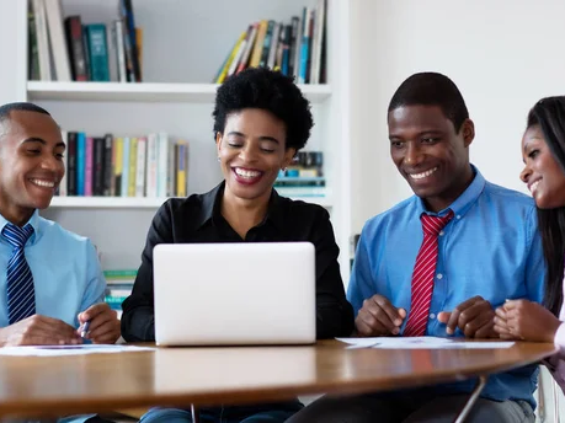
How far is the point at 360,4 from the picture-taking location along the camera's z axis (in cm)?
372

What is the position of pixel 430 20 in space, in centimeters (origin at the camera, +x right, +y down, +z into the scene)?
(59, -77, 360)

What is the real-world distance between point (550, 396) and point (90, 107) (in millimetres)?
2143

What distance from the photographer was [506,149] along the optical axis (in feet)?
11.0

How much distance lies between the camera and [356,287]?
7.10 ft

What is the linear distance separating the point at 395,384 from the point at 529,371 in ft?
3.04

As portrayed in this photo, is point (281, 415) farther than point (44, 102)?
No

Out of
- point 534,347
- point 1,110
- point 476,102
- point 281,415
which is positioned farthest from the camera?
point 476,102

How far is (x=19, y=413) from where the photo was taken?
33.3 inches

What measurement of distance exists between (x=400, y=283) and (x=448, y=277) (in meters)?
0.12

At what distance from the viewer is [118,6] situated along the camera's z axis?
3.67 metres

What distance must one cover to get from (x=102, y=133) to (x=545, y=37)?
5.89 ft

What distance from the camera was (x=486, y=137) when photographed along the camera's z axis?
3399 mm

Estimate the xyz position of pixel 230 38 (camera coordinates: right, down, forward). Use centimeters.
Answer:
(-22, -73, 382)

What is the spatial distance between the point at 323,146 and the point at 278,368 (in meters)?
2.68

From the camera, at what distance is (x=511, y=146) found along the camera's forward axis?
3.33 meters

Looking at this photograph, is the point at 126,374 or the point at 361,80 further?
the point at 361,80

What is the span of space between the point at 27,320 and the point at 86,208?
6.52 feet

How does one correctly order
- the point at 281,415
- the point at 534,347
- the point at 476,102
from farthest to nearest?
1. the point at 476,102
2. the point at 281,415
3. the point at 534,347

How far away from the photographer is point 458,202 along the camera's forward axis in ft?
6.77

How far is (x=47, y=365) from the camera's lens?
1272mm

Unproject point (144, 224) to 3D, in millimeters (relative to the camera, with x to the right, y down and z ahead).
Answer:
(-572, 54, 3764)

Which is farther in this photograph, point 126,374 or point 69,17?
point 69,17
